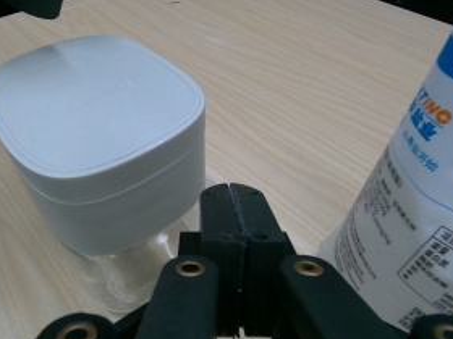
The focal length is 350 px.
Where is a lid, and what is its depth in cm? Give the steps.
Position in the image: (88, 100)
Endpoints: (9, 153), (177, 69)
Span in pixels = sqrt((177 - 9)^2 + (153 - 69)^2) = 188 px
Actual span ≈ 7.2 cm
Depth = focal length * actual span / span in pixels = 350 * 7.2 / 188 = 13.4 cm
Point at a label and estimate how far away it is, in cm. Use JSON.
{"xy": [434, 249], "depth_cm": 9.9}
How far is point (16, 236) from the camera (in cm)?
22.8
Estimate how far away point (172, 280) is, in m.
0.07
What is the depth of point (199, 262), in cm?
7.2
